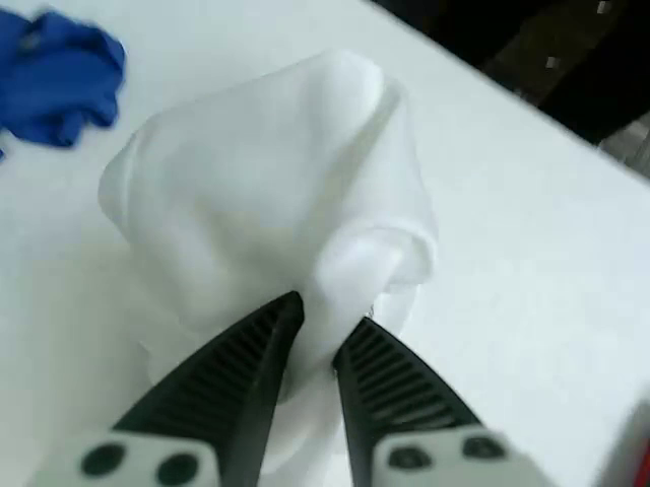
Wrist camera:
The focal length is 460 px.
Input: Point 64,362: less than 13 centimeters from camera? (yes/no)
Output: no
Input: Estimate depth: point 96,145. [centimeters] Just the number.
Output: 33
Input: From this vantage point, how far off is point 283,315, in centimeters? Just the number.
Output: 12
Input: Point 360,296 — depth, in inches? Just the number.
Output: 5
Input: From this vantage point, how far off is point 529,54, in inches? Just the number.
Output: 49
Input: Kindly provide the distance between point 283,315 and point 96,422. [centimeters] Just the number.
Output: 21
